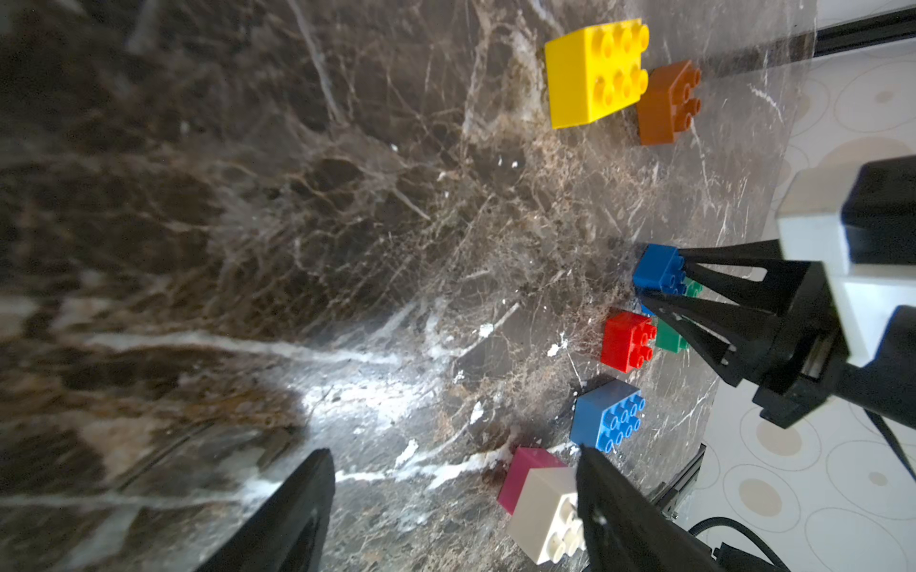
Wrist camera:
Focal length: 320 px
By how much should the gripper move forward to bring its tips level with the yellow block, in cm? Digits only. 9.3
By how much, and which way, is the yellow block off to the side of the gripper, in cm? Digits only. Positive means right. 5.9
